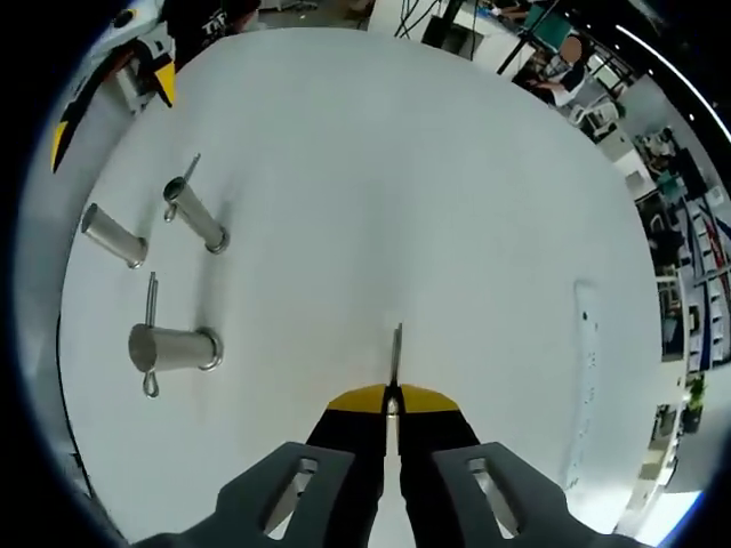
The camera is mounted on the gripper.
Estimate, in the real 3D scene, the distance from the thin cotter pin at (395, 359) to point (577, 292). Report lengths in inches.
8.5 in
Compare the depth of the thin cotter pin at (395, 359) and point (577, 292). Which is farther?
point (577, 292)
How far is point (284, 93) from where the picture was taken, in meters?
0.178 m
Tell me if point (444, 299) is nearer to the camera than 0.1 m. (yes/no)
no
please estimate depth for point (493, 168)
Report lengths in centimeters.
20.8 cm
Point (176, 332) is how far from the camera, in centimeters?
8.4 cm
